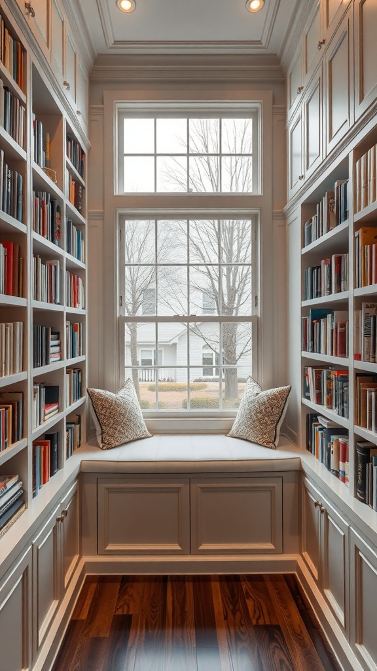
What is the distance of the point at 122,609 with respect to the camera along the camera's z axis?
2010 millimetres

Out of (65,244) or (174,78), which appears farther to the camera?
(174,78)

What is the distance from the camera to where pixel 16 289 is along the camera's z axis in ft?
5.22

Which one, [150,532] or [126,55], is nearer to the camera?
[150,532]

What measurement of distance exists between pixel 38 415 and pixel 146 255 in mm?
1508

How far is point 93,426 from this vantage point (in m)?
2.88

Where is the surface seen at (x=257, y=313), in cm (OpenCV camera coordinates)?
(51, -16, 293)

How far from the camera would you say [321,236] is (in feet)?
7.02

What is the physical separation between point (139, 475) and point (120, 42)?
280 centimetres

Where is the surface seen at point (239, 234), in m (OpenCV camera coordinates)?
(0.38, -0.76, 2.96)

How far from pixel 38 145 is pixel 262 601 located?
2588 millimetres

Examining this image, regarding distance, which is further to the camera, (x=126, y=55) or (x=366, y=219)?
(x=126, y=55)

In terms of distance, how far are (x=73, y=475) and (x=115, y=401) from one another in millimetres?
572

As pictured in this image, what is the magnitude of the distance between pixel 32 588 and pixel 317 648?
1.28 meters

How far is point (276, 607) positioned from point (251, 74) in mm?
3365

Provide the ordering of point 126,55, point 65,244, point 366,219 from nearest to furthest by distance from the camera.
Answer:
1. point 366,219
2. point 65,244
3. point 126,55

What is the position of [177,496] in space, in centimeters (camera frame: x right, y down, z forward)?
(-7, 95, 231)

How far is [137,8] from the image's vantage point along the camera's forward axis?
236cm

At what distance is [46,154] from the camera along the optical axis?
7.00 feet

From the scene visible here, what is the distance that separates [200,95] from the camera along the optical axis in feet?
9.24

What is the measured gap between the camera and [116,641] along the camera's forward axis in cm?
180

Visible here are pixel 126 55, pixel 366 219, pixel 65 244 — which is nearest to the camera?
pixel 366 219

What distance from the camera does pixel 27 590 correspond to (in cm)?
147
